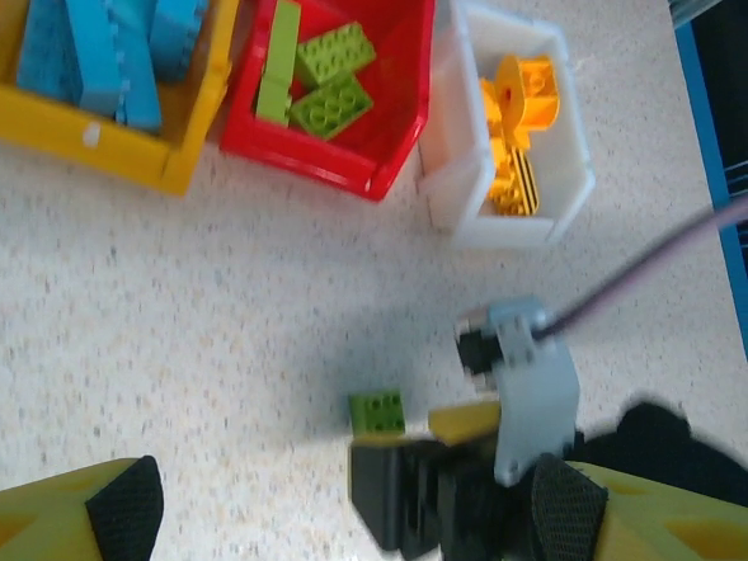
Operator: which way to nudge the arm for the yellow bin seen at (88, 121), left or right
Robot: left
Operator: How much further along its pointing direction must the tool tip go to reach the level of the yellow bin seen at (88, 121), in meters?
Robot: 0.206
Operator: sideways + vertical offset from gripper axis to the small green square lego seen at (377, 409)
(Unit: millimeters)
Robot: right by 20, down by 143
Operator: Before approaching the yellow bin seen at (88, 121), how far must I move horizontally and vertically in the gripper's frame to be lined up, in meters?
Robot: left by 0.140, up by 0.041
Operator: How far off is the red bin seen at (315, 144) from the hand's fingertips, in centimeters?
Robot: 26.8
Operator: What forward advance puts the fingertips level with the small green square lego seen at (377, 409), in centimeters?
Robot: 19.9
